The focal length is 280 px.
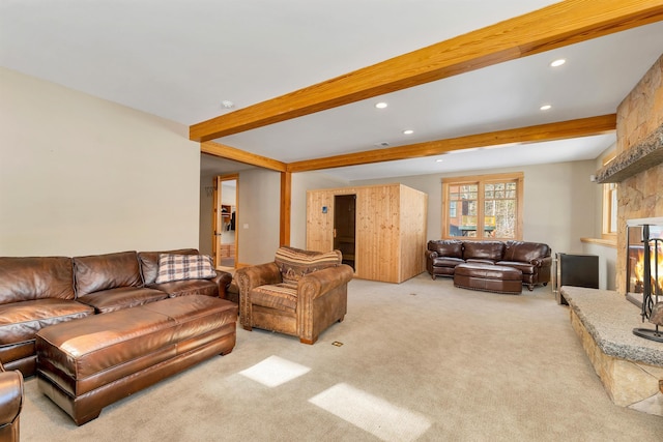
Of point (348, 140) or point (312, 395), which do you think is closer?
point (312, 395)

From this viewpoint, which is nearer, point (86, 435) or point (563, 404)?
point (86, 435)

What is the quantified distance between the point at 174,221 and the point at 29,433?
2.91m

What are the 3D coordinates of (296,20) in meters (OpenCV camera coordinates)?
(-0.25, -1.45, 2.03)

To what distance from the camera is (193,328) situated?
2.21 metres

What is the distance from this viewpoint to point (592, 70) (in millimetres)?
2602

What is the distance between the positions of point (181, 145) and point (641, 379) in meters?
5.36

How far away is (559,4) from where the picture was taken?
1843 millimetres

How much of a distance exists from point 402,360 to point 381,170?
552cm

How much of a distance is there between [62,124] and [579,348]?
5.90 metres

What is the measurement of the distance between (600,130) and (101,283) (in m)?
6.21

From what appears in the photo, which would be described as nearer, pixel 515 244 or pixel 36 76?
pixel 36 76

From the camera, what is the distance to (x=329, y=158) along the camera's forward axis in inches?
237

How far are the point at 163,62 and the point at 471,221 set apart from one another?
7.06 metres

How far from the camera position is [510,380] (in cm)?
220

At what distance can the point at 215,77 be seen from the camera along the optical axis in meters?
2.84

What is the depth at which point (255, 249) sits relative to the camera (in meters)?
7.13

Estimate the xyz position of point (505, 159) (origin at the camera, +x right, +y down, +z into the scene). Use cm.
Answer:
(367, -129, 595)

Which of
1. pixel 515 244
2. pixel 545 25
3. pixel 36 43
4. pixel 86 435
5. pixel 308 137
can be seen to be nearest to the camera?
pixel 86 435

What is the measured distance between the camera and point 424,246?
726 cm

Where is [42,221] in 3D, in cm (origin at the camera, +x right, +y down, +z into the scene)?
(-307, 0, 299)

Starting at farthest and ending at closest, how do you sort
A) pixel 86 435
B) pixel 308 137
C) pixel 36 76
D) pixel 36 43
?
pixel 308 137 > pixel 36 76 > pixel 36 43 > pixel 86 435

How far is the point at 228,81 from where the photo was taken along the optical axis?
9.57 feet
